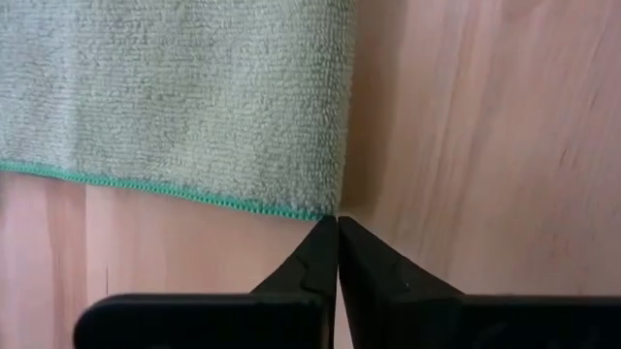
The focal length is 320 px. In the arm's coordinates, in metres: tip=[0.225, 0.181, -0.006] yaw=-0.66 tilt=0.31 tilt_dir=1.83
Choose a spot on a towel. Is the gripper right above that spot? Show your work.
Towel: at (176, 97)
Where the gripper would land: (344, 227)
Gap right in the picture ~ -0.059 m
Gap up in the picture ~ 0.047 m
Picture right, in the arm's axes = (cos(yaw), sin(yaw)) = (cos(-0.66), sin(-0.66)) = (0.790, -0.613)
Picture up, in the arm's axes = (-sin(yaw), cos(yaw)) = (0.613, 0.790)
Move = gap right * picture right + gap up * picture up = -0.059 * (0.790, -0.613) + 0.047 * (0.613, 0.790) = (-0.018, 0.073) m
Target = tip + move = (0.225, 0.181) + (-0.018, 0.073) = (0.207, 0.254) m
Length of the move = sqrt((-0.018)**2 + 0.073**2) = 0.075 m
Lined up (within 0.02 m)? 0.075 >= 0.02, so no
